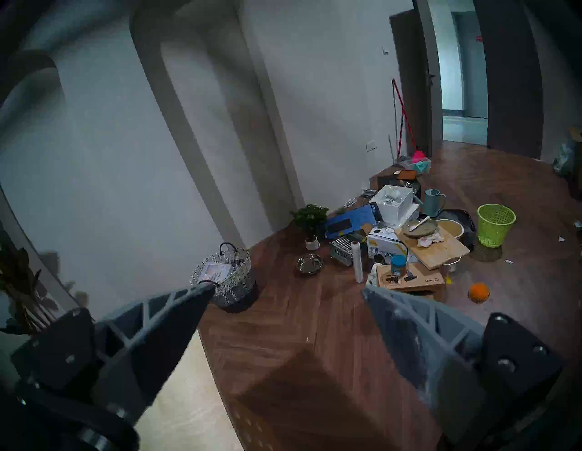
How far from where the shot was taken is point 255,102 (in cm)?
171.7

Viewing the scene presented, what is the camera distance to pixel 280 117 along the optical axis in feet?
5.451

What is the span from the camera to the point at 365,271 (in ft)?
4.887

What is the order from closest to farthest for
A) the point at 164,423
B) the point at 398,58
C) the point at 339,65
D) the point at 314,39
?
the point at 164,423, the point at 314,39, the point at 339,65, the point at 398,58

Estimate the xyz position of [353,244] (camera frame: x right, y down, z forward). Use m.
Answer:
(0.390, 0.117, 1.310)

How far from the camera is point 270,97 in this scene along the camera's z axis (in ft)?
5.324

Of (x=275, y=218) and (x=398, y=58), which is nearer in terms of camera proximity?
(x=275, y=218)

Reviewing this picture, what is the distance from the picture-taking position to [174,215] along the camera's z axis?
4.943 feet

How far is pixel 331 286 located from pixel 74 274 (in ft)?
6.233

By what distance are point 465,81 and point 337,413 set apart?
584.1 centimetres

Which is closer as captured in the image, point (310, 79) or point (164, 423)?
point (164, 423)

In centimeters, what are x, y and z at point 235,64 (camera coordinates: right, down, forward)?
(-39.8, -121.5, 153.9)

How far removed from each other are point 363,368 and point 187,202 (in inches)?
57.87

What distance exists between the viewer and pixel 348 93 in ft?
6.283

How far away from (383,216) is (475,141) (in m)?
2.694

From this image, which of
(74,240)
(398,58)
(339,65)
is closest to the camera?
(74,240)

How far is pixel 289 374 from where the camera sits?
1.067 metres

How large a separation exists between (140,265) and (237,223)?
85.1 centimetres

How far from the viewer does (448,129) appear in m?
3.416

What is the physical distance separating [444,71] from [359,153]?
3.873 metres

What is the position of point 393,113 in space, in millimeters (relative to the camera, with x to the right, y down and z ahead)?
(1313, -1375, 2571)

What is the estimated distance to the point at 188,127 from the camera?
153.0 centimetres

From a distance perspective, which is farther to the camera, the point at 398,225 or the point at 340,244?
the point at 340,244
